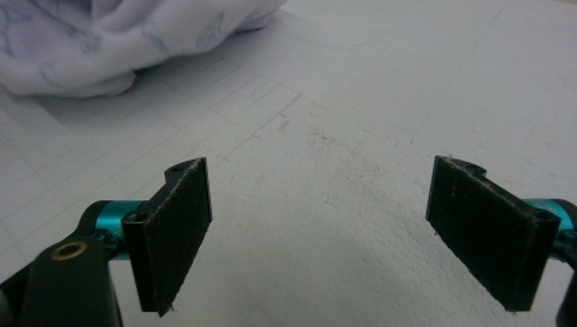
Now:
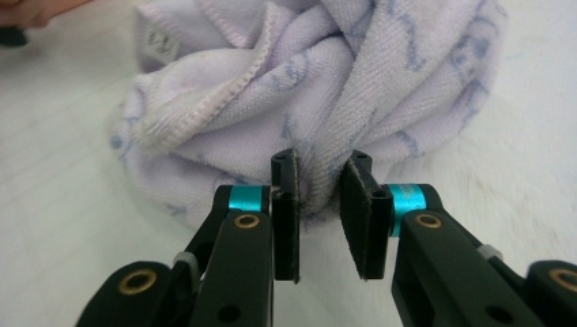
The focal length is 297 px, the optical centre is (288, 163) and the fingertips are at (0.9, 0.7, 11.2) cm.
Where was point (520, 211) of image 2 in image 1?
[354, 153]
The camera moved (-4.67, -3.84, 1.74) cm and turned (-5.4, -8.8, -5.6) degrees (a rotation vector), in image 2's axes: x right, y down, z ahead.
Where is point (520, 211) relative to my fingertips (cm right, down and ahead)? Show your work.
In image 1: (354, 153)
Lens distortion: small
Corrected for the turn = (354, 153) rotated by (5.4, 8.8, 5.6) degrees = (407, 133)
Parallax in x = 407 - 520 = -113 px
Pixels from centre = 407 - 288 = 119 px
Depth = (focal length * move right - pixels from centre * move ahead) / parallax = (297 * (-4.67) - 119 * 1.74) / (-113) = (-1386.99 - 207.06) / (-113) = -1594.05 / (-113) = 14.1 cm
Right of the camera = (x - centre x) * depth / focal length = (520 - 288) * 14.1 / 297 = 11.0 cm
Down from the camera = (y - centre y) * depth / focal length = (211 - 163) * 14.1 / 297 = 2.3 cm
From the fingertips = (right, down, depth) - fingertips = (11.0, 2.3, 14.1) - (0.9, 0.7, 11.2) = (10.1, 1.6, 2.9) cm
Between the fingers? no
